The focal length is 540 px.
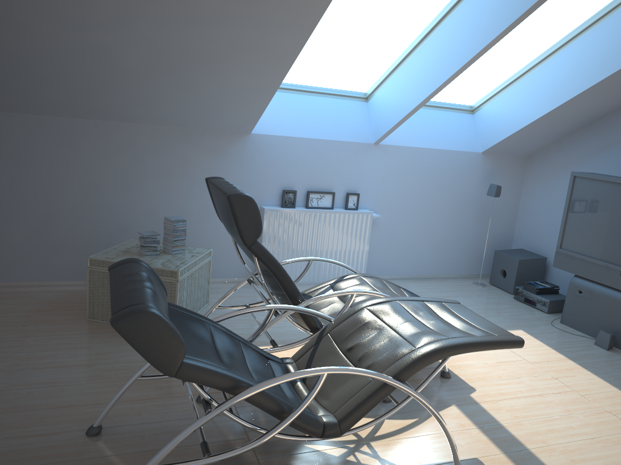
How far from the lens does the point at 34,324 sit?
4.00 metres

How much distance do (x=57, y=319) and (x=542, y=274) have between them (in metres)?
4.95

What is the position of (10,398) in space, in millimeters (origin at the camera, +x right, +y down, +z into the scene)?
(-1684, 935, 3020)

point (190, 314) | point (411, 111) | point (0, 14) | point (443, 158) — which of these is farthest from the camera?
point (443, 158)

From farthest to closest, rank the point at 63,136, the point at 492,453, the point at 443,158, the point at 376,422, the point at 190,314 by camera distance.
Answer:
the point at 443,158 → the point at 63,136 → the point at 492,453 → the point at 190,314 → the point at 376,422

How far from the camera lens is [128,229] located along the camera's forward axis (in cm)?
496

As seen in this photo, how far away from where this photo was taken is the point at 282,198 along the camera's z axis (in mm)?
5380

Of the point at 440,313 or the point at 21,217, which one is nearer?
the point at 440,313

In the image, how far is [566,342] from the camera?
4698 millimetres

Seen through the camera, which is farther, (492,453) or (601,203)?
(601,203)

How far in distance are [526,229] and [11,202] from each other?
5.44 meters

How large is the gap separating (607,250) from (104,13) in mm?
4479

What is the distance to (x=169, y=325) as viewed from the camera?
203 centimetres

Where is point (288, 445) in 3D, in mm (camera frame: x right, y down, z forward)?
(-117, 1127, 2844)

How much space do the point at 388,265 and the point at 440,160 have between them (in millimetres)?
1306

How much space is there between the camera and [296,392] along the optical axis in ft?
8.99

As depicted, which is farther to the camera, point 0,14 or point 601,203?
point 601,203

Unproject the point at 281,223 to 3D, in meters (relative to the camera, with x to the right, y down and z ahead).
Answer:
(-0.29, -0.09, 5.35)

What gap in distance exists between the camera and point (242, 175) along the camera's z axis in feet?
17.2

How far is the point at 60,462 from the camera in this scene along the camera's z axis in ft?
8.34

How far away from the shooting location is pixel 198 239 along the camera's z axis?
5224 millimetres

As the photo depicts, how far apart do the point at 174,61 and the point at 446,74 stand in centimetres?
219

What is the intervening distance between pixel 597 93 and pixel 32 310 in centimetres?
524
